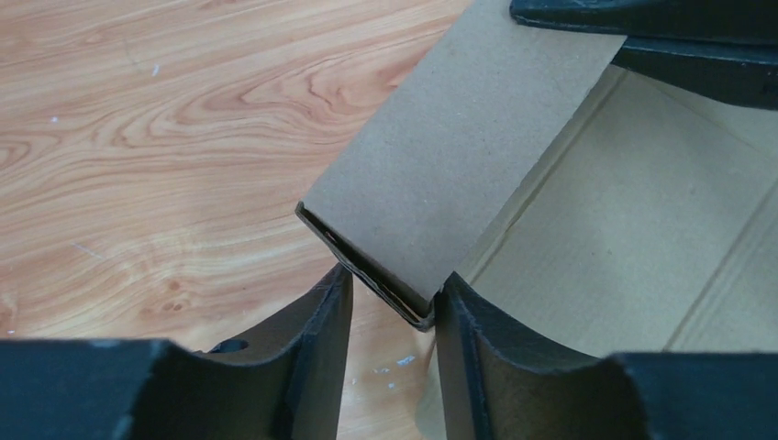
Please find the distance between the cardboard at (401, 205) and the gripper's fingertips. (Unit: centimetres) A rough figure will do. Answer in JSON.
Answer: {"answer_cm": 4}
